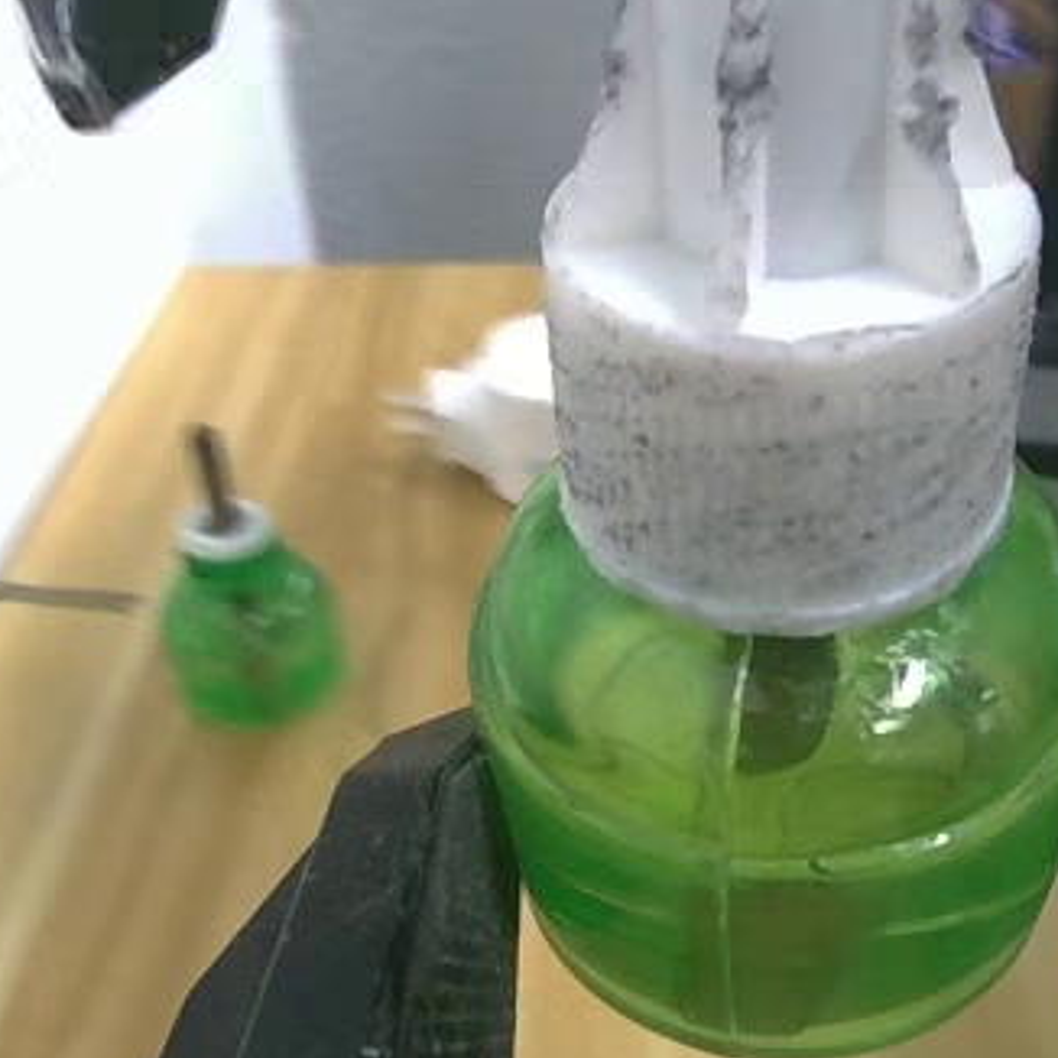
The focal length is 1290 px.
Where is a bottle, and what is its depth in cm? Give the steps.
Position in the image: (258, 657)
Edge pixels: (176, 577), (322, 577)
Span in pixels = 322 − 176 = 146 px
Physical span ≈ 3.5 cm
Distance = focal length × physical span ÷ span in pixels = 1290 × 3.5 ÷ 146 = 30.9 cm
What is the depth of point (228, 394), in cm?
46.5
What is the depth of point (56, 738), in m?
0.335
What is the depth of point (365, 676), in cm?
35.2
